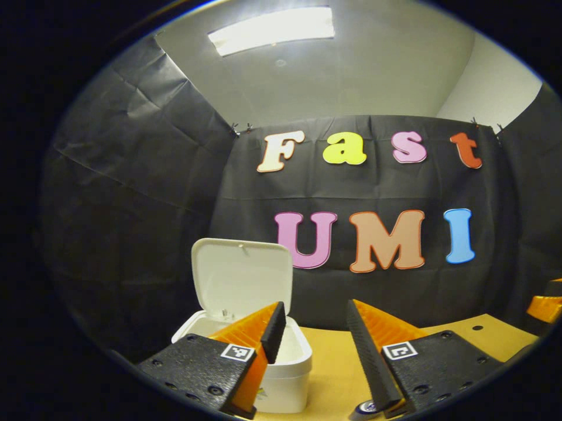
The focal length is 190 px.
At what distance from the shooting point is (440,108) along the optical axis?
4.003 feet

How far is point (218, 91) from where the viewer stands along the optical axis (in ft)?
5.854

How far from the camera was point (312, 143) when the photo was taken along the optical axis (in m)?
0.975

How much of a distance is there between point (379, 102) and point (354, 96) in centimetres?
31.0

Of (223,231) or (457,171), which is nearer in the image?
(457,171)

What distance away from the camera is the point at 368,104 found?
1.679 m

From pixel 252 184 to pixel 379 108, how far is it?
1890mm

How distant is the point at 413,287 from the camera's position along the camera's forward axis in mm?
590

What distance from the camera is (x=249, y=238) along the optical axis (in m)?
0.972

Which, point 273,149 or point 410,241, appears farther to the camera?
point 273,149

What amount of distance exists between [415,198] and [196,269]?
0.858m

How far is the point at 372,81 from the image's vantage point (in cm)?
132.9

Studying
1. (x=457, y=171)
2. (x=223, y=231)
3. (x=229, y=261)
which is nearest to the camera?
(x=229, y=261)

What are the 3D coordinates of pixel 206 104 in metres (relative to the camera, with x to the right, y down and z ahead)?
(-0.454, -0.665, 0.833)

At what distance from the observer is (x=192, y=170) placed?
856mm

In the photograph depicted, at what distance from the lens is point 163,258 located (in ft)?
2.220

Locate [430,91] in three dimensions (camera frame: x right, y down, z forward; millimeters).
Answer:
(1502, -1513, 1084)

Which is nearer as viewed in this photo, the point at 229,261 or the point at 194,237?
the point at 229,261

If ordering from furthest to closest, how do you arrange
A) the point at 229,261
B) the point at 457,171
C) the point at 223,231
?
1. the point at 223,231
2. the point at 457,171
3. the point at 229,261

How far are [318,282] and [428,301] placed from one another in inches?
21.31

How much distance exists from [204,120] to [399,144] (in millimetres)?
1057

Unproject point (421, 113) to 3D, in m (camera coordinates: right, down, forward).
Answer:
(1.635, -1.401, 1.472)

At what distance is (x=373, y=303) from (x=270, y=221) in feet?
2.244
